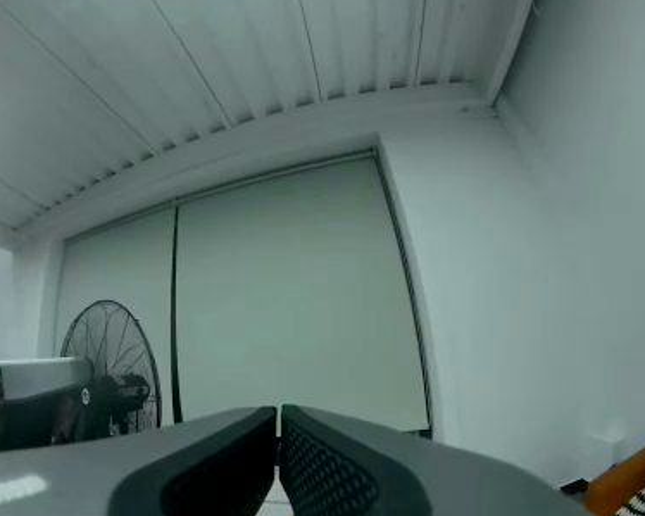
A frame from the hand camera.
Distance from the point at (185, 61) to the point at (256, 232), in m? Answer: 1.254 m.
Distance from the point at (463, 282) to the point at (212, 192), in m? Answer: 1.939 m.
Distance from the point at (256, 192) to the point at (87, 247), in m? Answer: 2.075 m.
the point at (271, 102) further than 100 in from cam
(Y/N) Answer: N.
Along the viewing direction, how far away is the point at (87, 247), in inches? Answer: 85.0 in.
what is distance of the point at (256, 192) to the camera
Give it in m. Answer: 1.997 m.
